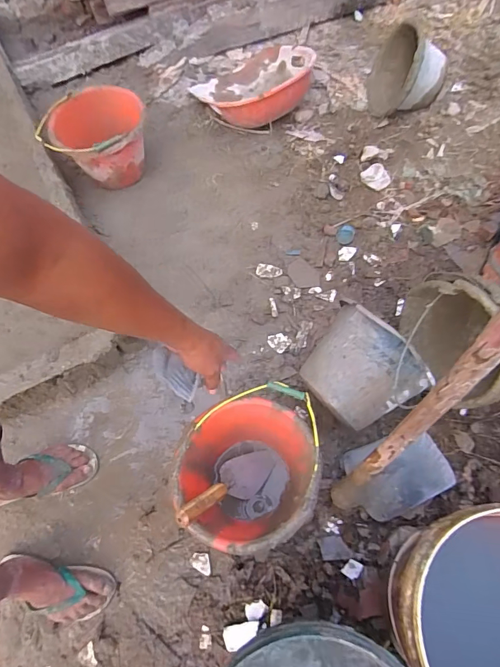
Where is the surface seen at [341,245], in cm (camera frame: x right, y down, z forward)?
(28.1, -26.4, 122.4)

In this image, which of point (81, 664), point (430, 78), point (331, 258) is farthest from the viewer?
point (430, 78)

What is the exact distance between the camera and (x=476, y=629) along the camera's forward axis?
0.62 meters

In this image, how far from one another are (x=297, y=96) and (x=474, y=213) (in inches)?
27.54

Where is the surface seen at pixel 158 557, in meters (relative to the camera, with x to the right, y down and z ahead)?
(-0.202, 0.496, 0.846)

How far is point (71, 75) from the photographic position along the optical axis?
5.341 ft

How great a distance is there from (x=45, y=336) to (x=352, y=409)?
0.88m

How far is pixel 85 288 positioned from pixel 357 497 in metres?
0.72

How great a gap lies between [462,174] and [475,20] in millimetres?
928

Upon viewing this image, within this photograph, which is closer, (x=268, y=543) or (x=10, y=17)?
(x=268, y=543)

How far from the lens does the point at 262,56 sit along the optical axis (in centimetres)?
163.4

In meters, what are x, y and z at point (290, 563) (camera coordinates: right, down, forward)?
(0.088, 0.501, 0.816)

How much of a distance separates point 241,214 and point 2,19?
4.467 ft

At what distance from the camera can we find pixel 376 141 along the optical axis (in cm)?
142.3

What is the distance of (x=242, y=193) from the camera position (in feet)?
4.46

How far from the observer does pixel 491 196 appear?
1.28 metres

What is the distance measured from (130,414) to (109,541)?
0.971 feet

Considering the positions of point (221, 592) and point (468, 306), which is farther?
point (468, 306)

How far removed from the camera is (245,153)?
4.719ft

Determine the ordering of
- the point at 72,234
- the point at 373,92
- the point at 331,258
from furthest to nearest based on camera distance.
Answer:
the point at 373,92
the point at 331,258
the point at 72,234

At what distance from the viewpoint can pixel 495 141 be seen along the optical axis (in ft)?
4.56

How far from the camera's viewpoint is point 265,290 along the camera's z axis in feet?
3.85

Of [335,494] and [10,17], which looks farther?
[10,17]
